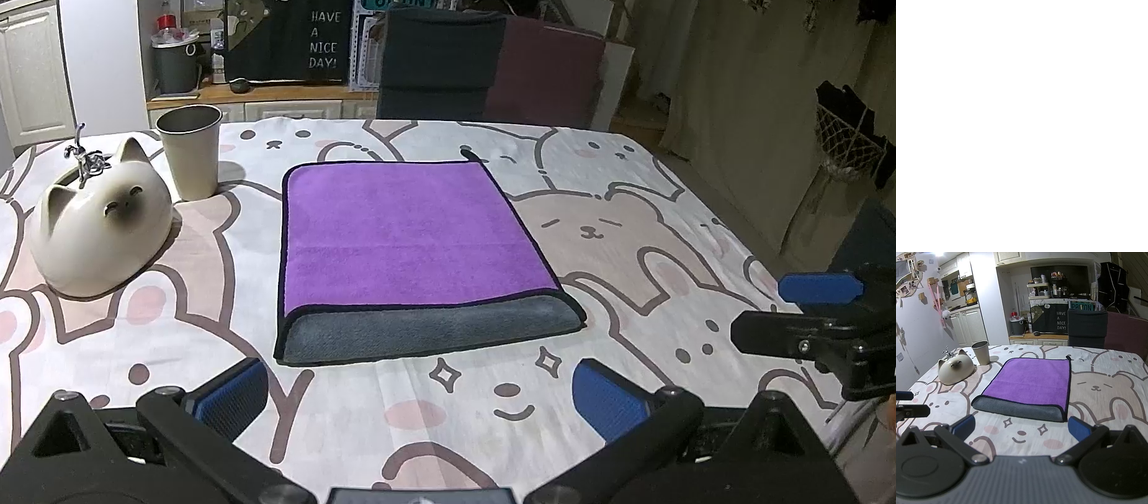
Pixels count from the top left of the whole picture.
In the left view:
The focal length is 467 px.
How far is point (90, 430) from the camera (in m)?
0.071
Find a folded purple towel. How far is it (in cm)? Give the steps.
Location: (410, 248)
Endpoints: (278, 267), (539, 247)
Apparent span = √((539 − 278)² + (267 − 247)²) = 262 px
True span ≈ 30.3 cm
Depth = focal length × true span ÷ apparent span = 467 × 30.3 ÷ 262 = 54.0 cm
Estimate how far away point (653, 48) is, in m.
2.794
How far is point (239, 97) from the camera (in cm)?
205.4
